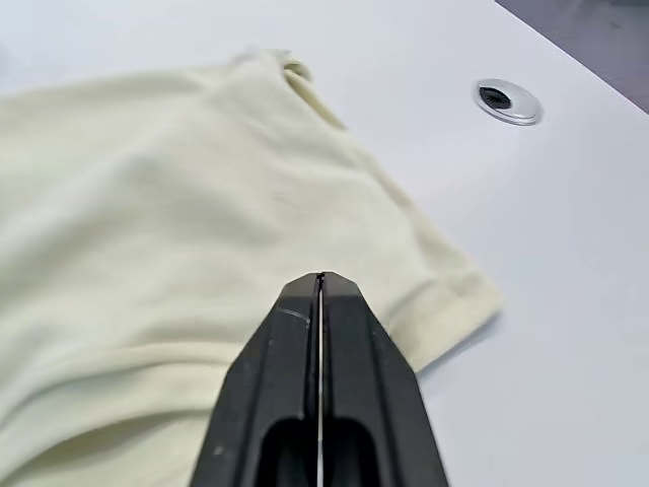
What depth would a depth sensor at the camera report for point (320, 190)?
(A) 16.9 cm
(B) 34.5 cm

A

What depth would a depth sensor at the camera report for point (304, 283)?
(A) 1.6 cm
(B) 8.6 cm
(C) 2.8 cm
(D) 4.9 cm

B

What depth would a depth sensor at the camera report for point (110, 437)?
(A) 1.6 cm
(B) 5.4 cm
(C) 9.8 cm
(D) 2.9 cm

C

